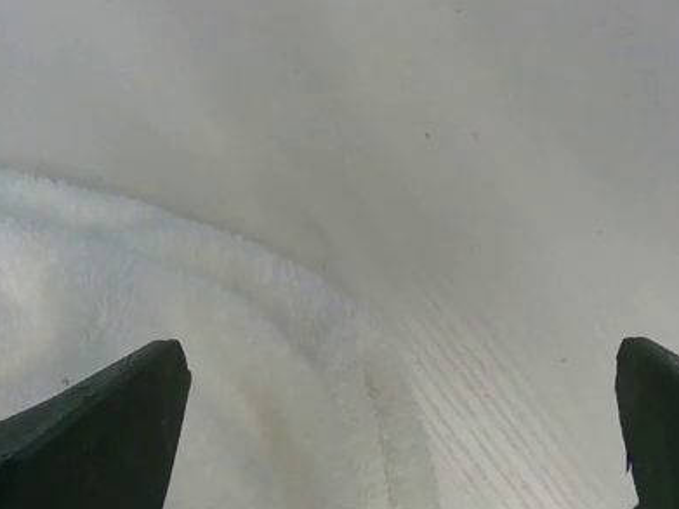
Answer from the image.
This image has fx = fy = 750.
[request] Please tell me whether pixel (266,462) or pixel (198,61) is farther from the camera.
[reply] pixel (198,61)
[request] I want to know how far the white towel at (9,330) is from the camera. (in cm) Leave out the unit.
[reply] 21.0
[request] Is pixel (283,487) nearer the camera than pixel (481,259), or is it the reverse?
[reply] pixel (283,487)
